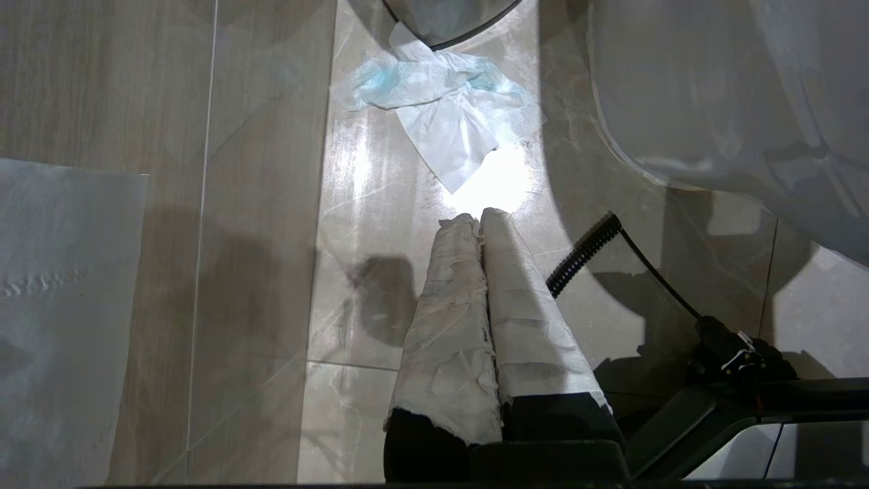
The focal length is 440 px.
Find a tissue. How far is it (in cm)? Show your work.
Pixel: (466, 109)
Edges: (410, 139), (477, 55)
Size in pixels = sqrt((477 - 410)^2 + (139 - 55)^2) = 107 px
Real size: about 14.1 cm
Depth = focal length * real size / size in pixels = 440 * 14.1 / 107 = 58.0 cm
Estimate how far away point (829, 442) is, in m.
0.348
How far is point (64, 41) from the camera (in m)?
0.204
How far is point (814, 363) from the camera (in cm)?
60.5
